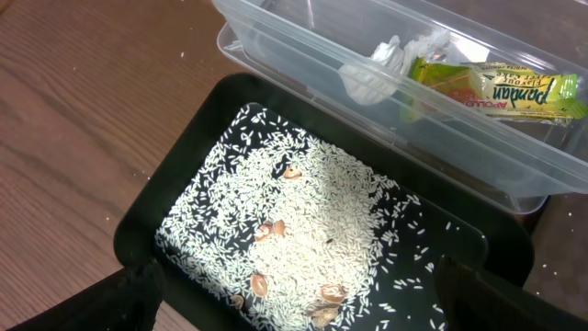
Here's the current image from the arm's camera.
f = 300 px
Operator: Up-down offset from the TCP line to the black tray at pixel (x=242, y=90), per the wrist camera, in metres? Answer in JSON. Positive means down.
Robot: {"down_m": -0.014}
